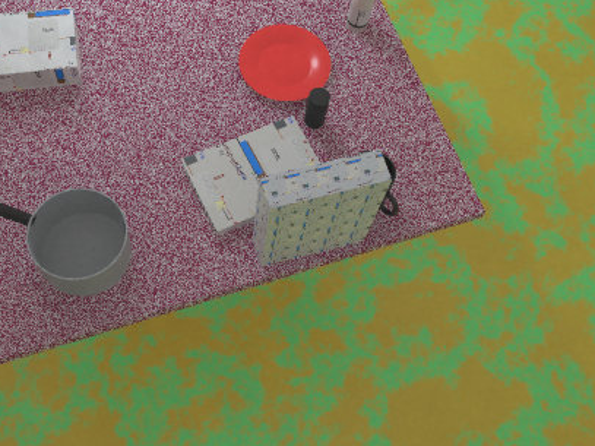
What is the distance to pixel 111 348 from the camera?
1.955 m

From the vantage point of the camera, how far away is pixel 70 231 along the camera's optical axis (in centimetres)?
139.6

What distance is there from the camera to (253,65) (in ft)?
5.170

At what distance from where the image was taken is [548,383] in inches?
80.15

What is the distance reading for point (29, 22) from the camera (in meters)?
1.505

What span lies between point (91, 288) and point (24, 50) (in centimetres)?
50.7

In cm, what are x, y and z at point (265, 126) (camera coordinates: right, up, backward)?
(-6.4, 18.9, -150.7)

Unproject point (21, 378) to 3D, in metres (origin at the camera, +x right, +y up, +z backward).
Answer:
(-0.689, -0.386, -1.903)

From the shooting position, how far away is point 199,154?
1.468m

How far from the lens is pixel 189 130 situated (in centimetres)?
150.9

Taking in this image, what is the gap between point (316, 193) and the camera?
1.195 m

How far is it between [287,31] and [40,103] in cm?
52.6

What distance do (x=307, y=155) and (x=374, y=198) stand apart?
262 mm

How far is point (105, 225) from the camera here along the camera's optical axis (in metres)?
1.407

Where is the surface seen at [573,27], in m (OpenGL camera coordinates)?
(0.896, 0.637, -2.525)
